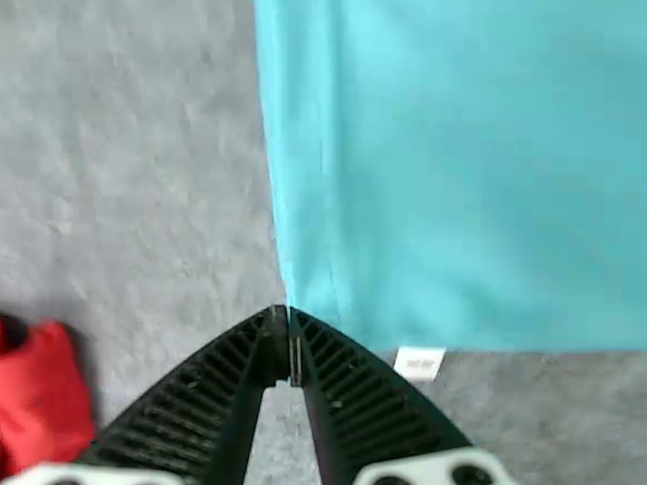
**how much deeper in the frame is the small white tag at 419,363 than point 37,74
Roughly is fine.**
about 3 cm

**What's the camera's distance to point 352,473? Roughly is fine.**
about 8 cm

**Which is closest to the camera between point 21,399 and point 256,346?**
point 256,346

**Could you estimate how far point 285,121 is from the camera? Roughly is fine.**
about 14 cm

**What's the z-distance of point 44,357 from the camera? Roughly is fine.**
about 15 cm

